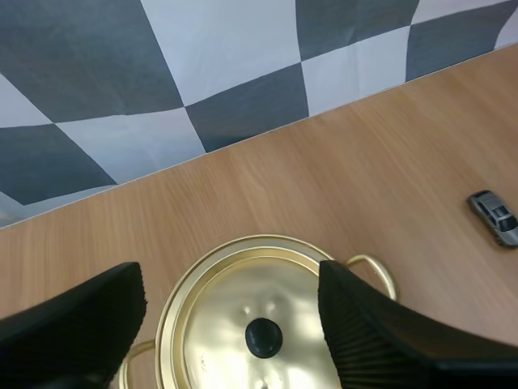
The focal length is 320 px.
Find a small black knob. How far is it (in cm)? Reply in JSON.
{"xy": [263, 334], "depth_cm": 22.0}
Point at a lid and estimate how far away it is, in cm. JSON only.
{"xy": [216, 348], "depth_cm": 25.1}
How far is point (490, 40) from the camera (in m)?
0.45
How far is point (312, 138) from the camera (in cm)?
42.9
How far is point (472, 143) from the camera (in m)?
0.40
